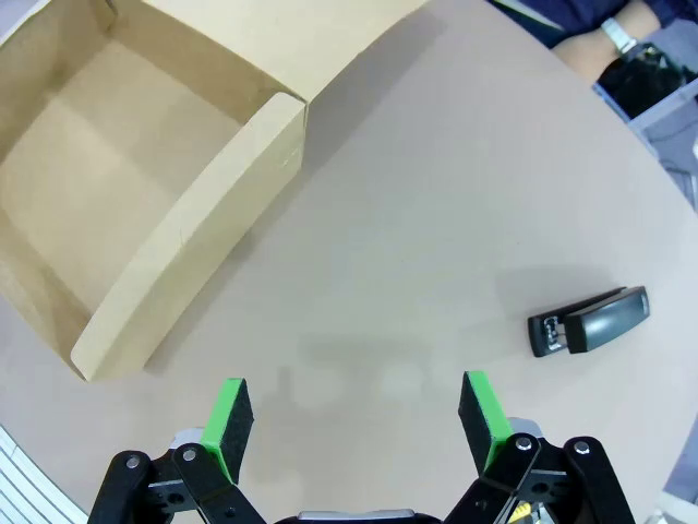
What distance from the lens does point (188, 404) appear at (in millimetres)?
239

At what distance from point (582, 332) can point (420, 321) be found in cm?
12.6

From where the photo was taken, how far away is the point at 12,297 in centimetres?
15.3

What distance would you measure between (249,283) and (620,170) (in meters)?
0.36

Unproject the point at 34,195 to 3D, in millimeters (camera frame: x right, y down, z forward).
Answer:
(-251, -59, 239)

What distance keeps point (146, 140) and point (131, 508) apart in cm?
26.5

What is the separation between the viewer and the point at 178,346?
244 millimetres

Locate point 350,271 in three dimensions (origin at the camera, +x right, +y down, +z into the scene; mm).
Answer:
(1, 1, 269)

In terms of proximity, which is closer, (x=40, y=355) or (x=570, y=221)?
(x=40, y=355)

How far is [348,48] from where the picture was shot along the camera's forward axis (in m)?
0.20

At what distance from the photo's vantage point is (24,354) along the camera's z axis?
0.22 m

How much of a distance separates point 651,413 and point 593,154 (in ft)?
0.87

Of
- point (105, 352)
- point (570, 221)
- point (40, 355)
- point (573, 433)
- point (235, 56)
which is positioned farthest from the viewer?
point (570, 221)

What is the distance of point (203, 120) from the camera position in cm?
26.9

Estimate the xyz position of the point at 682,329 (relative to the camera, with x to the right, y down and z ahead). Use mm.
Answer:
(359, 64, 313)

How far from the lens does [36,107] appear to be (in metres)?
0.24

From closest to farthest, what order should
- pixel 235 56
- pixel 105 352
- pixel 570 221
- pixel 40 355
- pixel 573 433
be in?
pixel 105 352 < pixel 235 56 < pixel 40 355 < pixel 573 433 < pixel 570 221

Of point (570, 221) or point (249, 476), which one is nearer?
point (249, 476)

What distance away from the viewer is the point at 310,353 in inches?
10.12

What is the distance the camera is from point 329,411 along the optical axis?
0.829 ft

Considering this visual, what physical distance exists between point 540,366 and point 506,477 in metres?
0.23

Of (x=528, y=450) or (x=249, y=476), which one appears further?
(x=249, y=476)

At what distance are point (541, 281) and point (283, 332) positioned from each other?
8.00 inches
